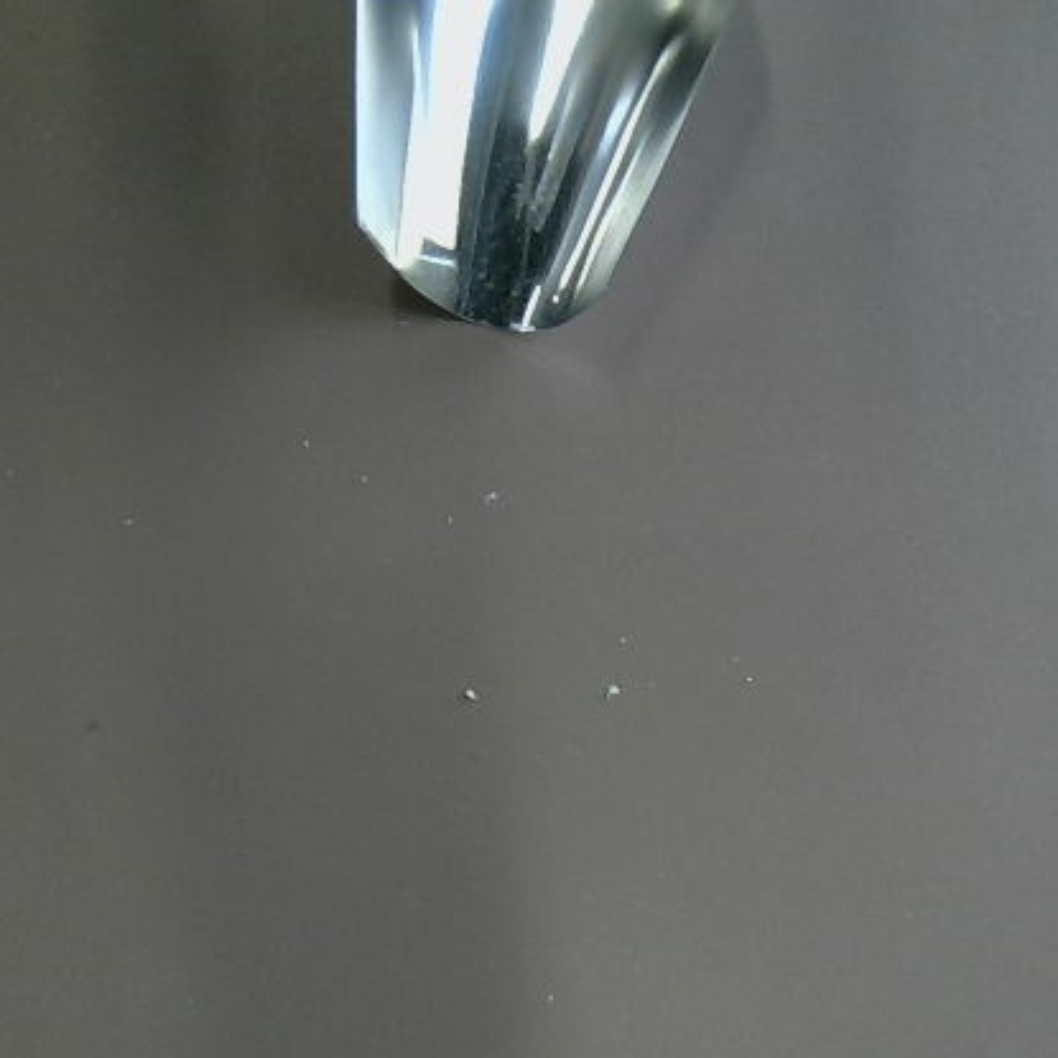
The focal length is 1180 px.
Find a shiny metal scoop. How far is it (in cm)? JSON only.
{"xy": [521, 121], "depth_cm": 30.7}
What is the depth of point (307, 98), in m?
0.328
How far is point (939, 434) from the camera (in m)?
0.326
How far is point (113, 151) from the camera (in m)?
0.328
